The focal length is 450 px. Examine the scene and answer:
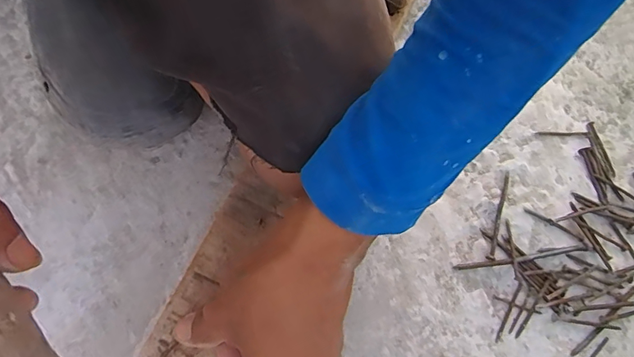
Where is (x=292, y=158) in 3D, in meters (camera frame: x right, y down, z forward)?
(-0.012, -0.010, 0.224)

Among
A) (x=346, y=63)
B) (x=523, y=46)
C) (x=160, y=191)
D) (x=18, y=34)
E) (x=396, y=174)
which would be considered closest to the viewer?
(x=523, y=46)

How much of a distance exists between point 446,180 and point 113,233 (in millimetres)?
267

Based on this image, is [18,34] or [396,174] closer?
[396,174]

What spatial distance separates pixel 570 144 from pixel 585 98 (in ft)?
0.176

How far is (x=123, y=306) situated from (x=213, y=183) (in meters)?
0.110

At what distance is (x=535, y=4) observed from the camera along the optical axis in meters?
0.151

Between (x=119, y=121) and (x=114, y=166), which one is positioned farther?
(x=114, y=166)

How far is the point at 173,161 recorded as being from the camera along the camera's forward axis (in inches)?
14.65

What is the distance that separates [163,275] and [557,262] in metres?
0.299

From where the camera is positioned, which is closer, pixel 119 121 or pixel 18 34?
pixel 119 121

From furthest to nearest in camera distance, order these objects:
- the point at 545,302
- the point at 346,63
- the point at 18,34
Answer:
the point at 18,34 > the point at 545,302 > the point at 346,63

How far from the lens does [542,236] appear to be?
13.54 inches

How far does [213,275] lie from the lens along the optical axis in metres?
0.307

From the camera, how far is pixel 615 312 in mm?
324

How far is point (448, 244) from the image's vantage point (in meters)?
0.348

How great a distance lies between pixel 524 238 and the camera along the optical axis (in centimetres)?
34.5

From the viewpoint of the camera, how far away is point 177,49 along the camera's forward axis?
242 millimetres

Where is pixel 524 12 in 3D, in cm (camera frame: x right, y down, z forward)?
(7.4, -5.9, 15.3)

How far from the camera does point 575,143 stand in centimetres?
36.5

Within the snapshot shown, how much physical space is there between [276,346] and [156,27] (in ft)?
0.601

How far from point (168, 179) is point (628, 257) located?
0.369 metres

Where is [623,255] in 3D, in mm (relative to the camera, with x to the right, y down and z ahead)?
(240, 60, 340)
